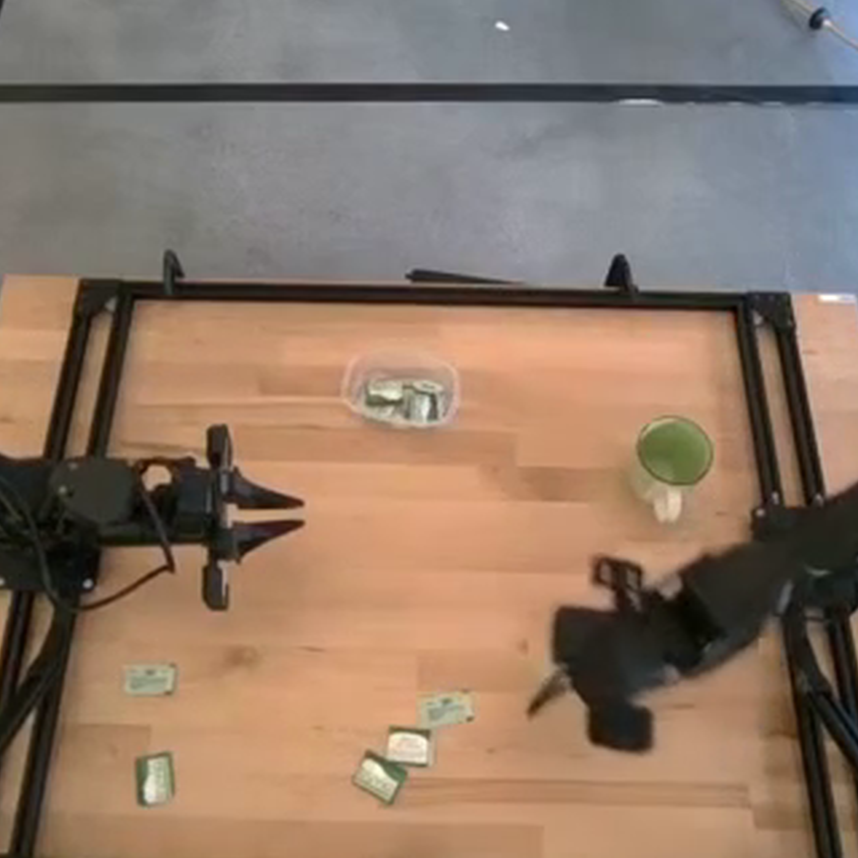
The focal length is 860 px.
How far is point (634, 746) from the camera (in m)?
0.790
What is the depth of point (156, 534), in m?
0.833
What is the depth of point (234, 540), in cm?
82.5
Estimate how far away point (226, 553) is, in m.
0.836
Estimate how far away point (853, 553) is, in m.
0.884
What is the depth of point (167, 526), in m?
0.822
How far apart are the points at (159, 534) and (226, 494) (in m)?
0.076
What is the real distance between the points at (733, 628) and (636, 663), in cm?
8.0
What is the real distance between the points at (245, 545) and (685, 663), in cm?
43.4
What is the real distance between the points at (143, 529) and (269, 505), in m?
0.126
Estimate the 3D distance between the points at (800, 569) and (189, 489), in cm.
52.5
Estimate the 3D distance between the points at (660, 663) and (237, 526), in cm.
40.9
